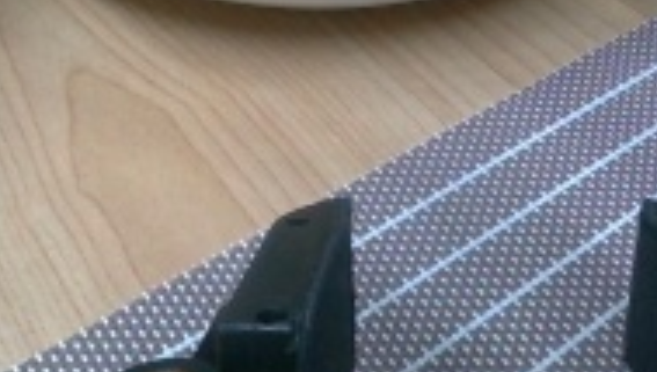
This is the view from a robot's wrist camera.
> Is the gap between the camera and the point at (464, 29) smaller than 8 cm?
nope
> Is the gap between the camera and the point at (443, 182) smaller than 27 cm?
yep
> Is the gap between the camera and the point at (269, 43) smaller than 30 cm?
yep
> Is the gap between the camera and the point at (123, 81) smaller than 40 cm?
yep
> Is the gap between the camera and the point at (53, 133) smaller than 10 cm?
nope
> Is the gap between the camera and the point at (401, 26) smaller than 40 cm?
yep
